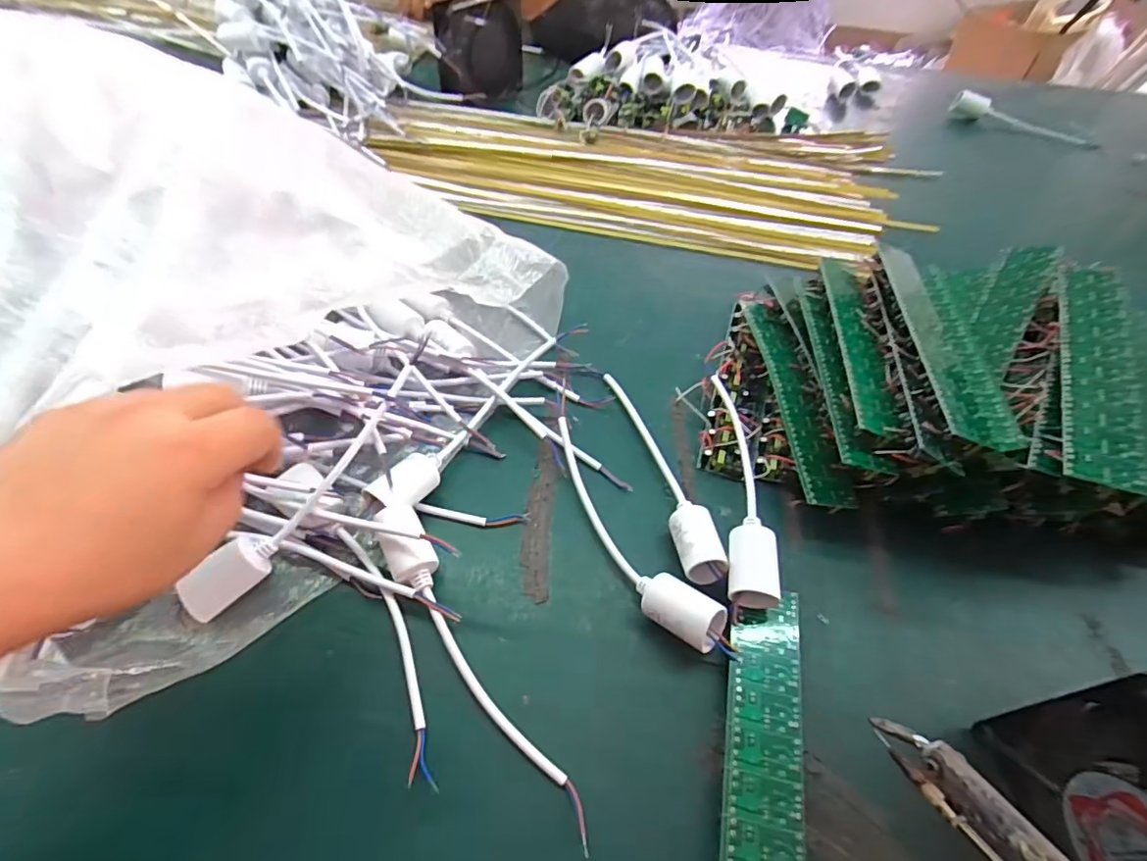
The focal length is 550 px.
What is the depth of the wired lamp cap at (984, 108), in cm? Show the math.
Edges: (948, 108), (1100, 146)
Real span ≈ 23.2 cm
Span in the image = √((1100 − 948)² + (146 − 108)²) = 157 px
Depth = focal length × real span ÷ span in the image = 550 × 23.2 ÷ 157 = 81.3 cm
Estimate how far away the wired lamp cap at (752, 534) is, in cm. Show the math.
Edges: (719, 377), (738, 608)
Real span ≈ 16.4 cm
Span in the image = √((738 − 719)² + (608 − 377)²) = 232 px
Depth = focal length × real span ÷ span in the image = 550 × 16.4 ÷ 232 = 38.9 cm
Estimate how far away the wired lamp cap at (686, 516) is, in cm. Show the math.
Edges: (609, 374), (697, 585)
Real span ≈ 16.3 cm
Span in the image = √((697 − 609)² + (585 − 374)²) = 229 px
Depth = focal length × real span ÷ span in the image = 550 × 16.3 ÷ 229 = 39.1 cm
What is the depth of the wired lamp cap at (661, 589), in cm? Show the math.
Edges: (563, 453), (725, 645)
Real span ≈ 16.2 cm
Span in the image = √((725 − 563)² + (645 − 453)²) = 251 px
Depth = focal length × real span ÷ span in the image = 550 × 16.2 ÷ 251 = 35.5 cm
